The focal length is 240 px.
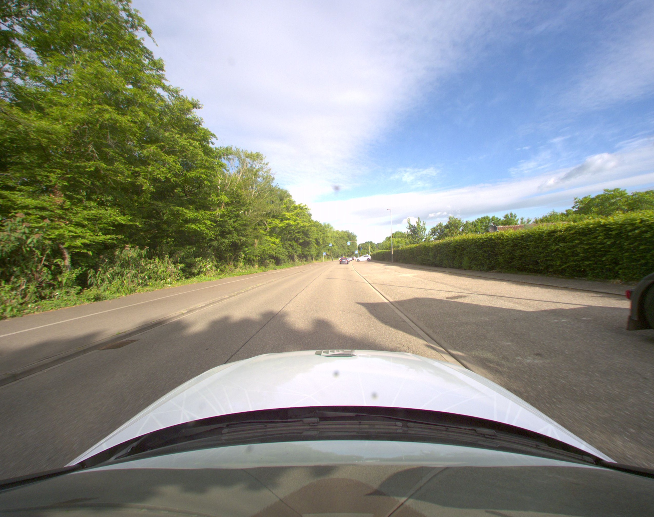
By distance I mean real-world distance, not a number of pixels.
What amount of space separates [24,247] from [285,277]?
15.4m

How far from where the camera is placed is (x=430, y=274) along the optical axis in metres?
15.8

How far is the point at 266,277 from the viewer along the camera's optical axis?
68.5 feet

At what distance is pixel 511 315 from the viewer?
550cm

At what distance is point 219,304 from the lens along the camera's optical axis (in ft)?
32.8

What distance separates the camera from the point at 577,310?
5.40m

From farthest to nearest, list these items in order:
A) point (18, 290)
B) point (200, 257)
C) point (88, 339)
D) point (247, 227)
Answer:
1. point (247, 227)
2. point (200, 257)
3. point (18, 290)
4. point (88, 339)

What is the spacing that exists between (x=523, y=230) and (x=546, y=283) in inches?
184

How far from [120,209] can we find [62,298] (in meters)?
5.63

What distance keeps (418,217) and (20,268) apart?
3692 centimetres

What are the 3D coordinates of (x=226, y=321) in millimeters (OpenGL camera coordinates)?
(-2809, -1705, -6530)

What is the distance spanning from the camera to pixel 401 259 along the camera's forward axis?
35978mm

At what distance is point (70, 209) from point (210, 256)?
34.3ft

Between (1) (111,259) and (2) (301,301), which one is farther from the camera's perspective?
(1) (111,259)

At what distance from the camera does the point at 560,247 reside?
9.53 m

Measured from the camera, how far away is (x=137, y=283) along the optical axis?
12.1m

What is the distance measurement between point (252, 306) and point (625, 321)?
878 centimetres

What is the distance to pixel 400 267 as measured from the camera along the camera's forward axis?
2579 centimetres

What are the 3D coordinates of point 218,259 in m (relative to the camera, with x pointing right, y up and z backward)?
(-10.77, -0.22, -23.38)

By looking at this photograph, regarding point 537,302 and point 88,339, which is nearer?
point 88,339

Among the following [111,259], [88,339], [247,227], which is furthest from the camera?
[247,227]

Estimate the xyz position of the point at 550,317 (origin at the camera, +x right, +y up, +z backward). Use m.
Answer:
(4.57, -1.24, -5.10)

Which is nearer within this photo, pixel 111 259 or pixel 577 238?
pixel 577 238
